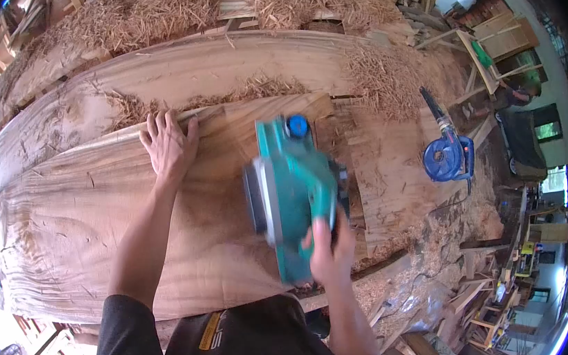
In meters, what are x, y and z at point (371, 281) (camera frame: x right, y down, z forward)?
(0.691, 0.813, 1.429)

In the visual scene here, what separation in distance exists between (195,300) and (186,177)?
256 millimetres

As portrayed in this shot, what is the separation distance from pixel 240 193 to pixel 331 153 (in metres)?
0.217

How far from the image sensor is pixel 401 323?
1604 millimetres

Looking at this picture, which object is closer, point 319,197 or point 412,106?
point 319,197

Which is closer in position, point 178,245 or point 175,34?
point 178,245

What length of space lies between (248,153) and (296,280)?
0.924 feet

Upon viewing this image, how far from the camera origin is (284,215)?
36.1 cm

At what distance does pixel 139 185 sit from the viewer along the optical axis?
0.357 metres

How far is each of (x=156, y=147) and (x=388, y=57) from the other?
84.8 cm

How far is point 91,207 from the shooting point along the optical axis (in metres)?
0.311

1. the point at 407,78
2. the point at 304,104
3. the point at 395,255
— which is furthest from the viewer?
the point at 395,255

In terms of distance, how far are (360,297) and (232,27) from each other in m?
1.977

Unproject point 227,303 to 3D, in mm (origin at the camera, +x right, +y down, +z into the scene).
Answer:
(-117, 263, 377)

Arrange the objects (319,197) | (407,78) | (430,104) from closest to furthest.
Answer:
(319,197) < (430,104) < (407,78)

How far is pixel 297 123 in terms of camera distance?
340mm

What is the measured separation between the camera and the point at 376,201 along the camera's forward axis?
0.551 metres

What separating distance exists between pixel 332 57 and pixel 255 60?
0.812 feet

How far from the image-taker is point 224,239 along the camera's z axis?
0.396 meters

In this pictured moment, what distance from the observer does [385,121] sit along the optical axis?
1.964 ft

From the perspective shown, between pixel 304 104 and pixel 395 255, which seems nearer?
pixel 304 104

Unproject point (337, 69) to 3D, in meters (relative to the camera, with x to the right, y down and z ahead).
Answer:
(0.166, -0.330, 0.577)

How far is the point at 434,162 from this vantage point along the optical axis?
0.571 m
